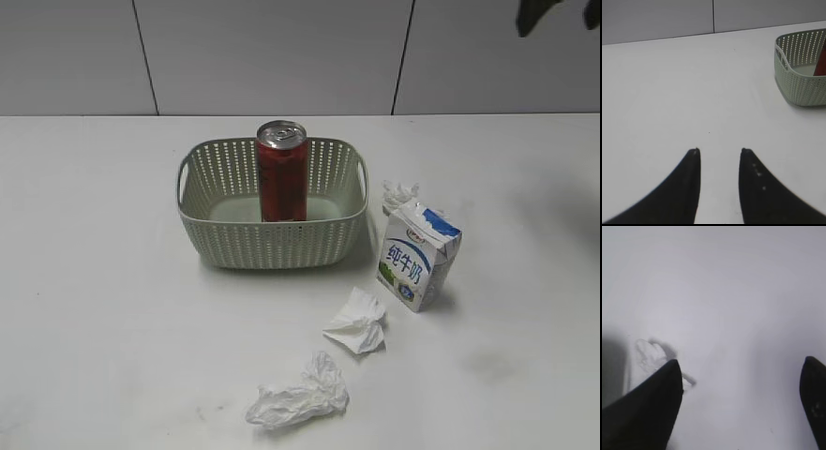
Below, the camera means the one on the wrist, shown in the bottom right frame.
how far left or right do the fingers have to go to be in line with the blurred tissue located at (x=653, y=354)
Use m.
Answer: Left 0.126 m
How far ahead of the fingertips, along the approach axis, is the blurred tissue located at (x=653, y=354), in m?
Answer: 0.191 m
